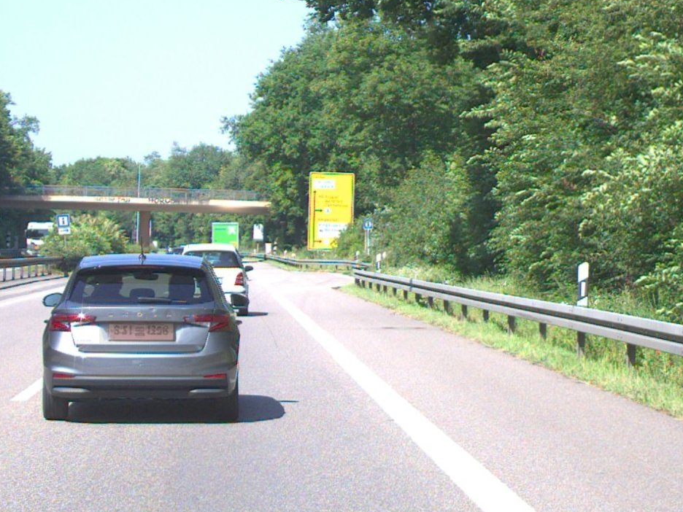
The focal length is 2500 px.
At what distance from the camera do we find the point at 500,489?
15629mm

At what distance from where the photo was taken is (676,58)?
30687 millimetres

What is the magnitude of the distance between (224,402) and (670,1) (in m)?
13.1

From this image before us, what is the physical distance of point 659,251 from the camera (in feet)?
117

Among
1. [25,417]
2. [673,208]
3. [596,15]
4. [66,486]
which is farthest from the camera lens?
[596,15]

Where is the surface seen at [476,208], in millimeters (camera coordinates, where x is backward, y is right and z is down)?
(-68591, 3678, -1291)

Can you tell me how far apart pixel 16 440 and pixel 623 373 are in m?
10.4

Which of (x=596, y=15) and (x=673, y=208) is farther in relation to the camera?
(x=596, y=15)

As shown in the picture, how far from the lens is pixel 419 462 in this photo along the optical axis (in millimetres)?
17596

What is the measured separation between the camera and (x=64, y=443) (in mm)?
19090

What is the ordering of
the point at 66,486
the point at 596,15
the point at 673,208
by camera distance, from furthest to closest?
1. the point at 596,15
2. the point at 673,208
3. the point at 66,486

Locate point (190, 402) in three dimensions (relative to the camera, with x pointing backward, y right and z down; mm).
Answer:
(-20095, -1218, 1168)

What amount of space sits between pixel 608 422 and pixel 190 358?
147 inches

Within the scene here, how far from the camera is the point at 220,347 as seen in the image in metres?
20.1

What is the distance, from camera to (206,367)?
2003cm

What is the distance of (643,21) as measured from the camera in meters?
36.0

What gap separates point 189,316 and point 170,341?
264 mm

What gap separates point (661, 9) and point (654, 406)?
888 cm

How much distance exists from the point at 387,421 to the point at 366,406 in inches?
79.4

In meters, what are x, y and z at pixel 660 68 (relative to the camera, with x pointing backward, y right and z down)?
(-32.73, 4.16, -2.43)

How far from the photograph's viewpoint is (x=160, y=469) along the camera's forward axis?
16816 millimetres

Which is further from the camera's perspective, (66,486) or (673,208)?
(673,208)
